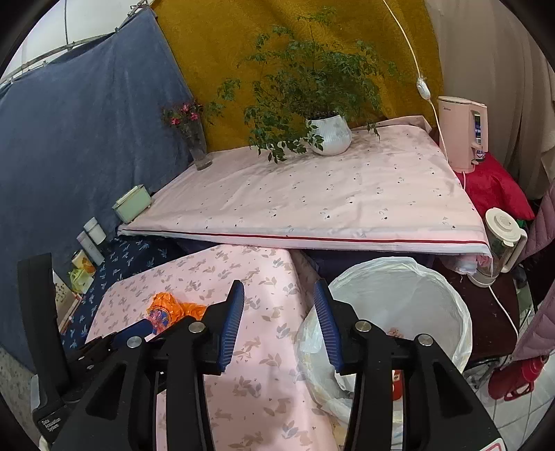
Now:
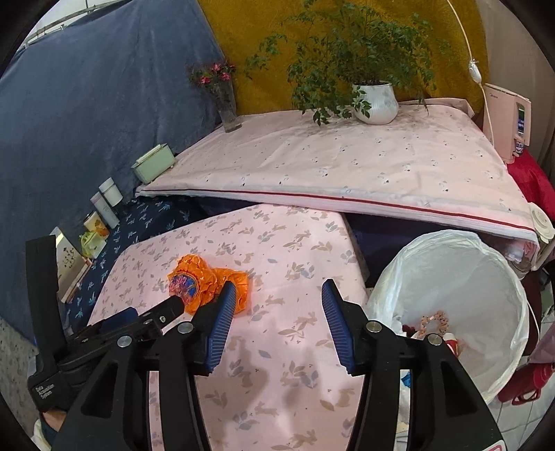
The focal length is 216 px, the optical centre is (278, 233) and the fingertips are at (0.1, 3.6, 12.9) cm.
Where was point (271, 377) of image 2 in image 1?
[226, 389]
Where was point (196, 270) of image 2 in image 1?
[168, 305]
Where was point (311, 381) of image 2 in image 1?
[256, 392]
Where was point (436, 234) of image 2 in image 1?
[369, 263]
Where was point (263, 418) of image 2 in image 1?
[221, 421]
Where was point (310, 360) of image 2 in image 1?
[255, 375]
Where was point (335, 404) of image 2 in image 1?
[275, 410]
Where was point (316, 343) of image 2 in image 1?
[260, 362]
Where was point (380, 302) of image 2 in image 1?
[310, 328]
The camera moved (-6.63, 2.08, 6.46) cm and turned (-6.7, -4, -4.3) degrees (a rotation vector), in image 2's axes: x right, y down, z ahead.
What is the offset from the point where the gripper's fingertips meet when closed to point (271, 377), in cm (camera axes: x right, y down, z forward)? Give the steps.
Match in image 1: (226, 389)
Lens distortion: too large to triangulate
Depth by eye ≈ 21.8 cm
Right of the camera ≈ -0.9 cm
Down from the camera ≈ 17.4 cm
From the fingertips = (right, down, depth) − fingertips = (-0.9, 17.4, 21.8) − (0.1, 3.6, 12.9) = (-1.0, 13.8, 8.9) cm
Is that point where the fingertips would close? no
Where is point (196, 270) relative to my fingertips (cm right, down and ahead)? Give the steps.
Match in image 1: (168, 305)
Lens distortion: too large to triangulate
Depth by eye ≈ 34.1 cm
Right of the camera ≈ -13.8 cm
Down from the camera ≈ 6.2 cm
From the fingertips = (right, down, depth) − fingertips = (-13.8, 6.2, 34.1) − (0.1, 3.6, 12.9) = (-13.9, 2.6, 21.2) cm
Is that point where the fingertips would close? no
